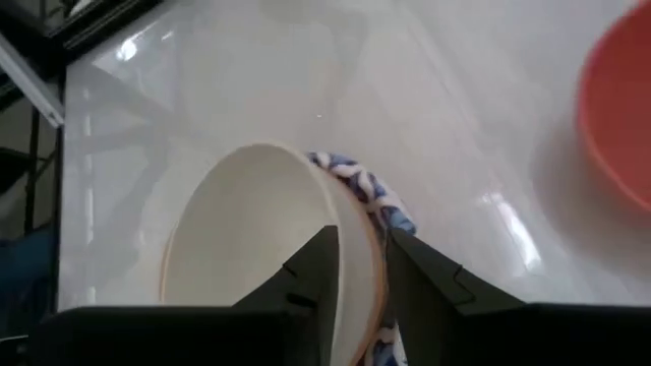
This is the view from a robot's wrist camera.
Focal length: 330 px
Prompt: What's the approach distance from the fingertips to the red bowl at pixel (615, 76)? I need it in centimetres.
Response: 13.2 centimetres

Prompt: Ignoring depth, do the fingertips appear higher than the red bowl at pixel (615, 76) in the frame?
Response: no

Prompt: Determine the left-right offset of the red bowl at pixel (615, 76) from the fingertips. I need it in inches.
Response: 7.0 inches to the right

